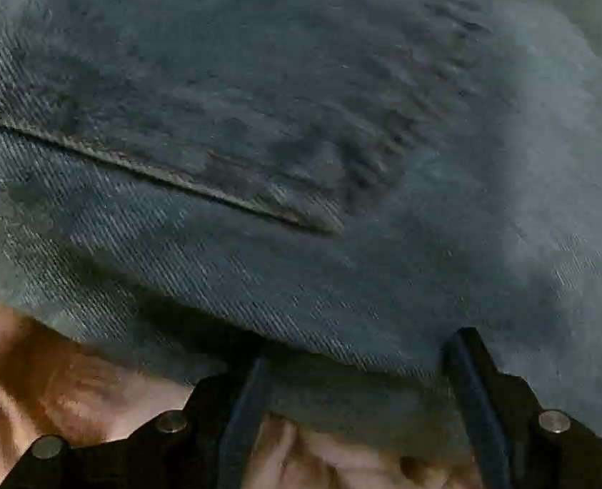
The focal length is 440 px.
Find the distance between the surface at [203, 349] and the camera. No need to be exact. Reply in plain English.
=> Close to 103 millimetres.
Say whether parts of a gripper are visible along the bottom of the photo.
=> Yes, dark gripper parts are visible along the bottom edge.
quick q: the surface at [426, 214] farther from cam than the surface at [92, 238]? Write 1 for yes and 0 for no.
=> 1
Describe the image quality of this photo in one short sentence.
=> The photo is dim and somewhat soft, with blurry areas.
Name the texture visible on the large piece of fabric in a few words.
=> Diagonal twill weave
